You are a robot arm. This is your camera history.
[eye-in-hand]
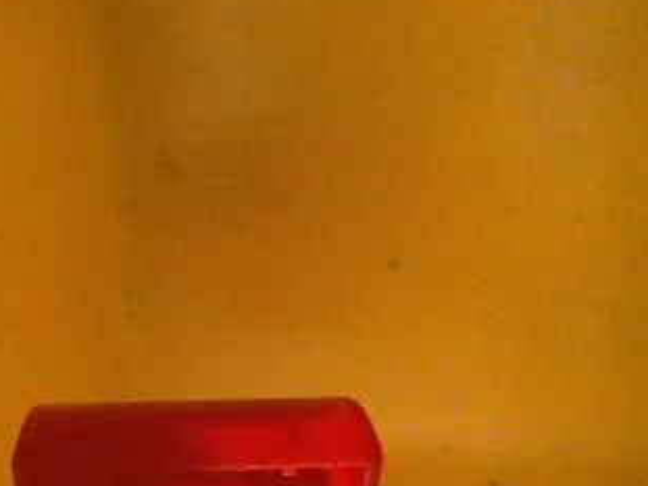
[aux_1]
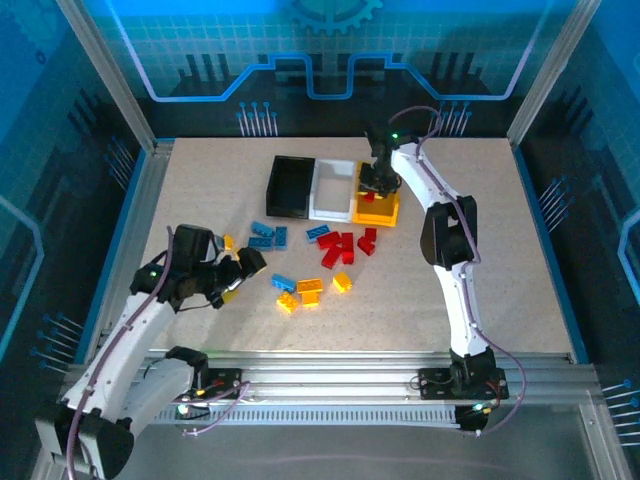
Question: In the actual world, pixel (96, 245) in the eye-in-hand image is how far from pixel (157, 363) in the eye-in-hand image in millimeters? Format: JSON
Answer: {"estimate_mm": 28}

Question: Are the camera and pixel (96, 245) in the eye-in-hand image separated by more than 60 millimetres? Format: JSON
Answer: {"estimate": true}

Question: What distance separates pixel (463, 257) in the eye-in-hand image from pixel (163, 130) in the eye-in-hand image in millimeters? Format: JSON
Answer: {"estimate_mm": 54}

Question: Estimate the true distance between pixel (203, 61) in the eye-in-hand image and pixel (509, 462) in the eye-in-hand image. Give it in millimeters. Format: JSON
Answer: {"estimate_mm": 87}

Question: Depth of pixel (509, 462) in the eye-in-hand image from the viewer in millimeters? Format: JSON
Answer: {"estimate_mm": 150}

